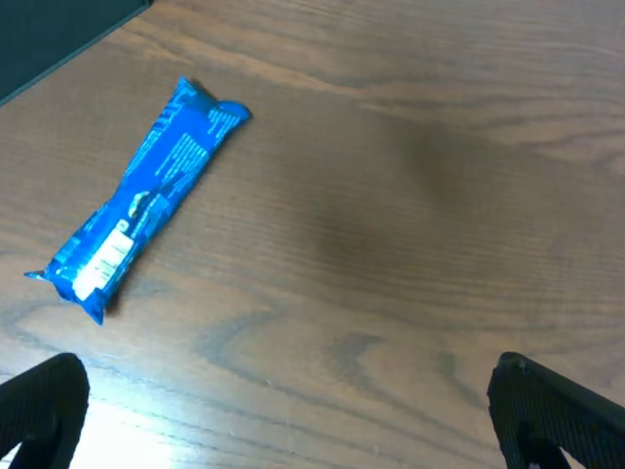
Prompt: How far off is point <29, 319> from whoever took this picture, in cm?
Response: 27.7

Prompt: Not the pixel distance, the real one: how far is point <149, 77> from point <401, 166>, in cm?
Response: 21.6

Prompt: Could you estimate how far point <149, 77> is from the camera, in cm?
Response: 33.0

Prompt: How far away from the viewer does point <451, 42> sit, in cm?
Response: 38.4

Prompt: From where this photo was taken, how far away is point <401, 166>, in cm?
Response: 34.8

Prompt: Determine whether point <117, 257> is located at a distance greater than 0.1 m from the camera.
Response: yes

